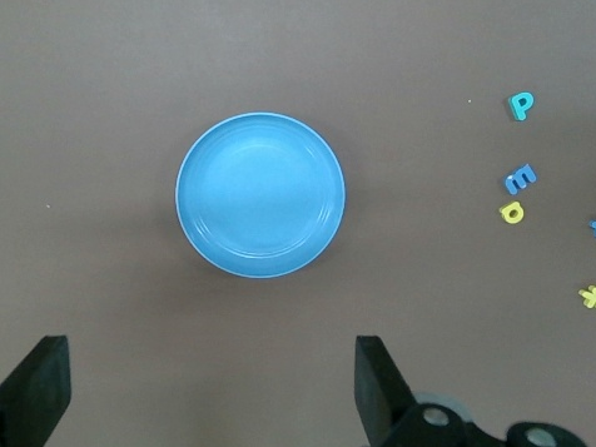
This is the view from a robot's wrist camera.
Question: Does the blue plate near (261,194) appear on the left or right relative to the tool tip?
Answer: Right.

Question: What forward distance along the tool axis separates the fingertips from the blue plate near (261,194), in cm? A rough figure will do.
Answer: 42 cm.

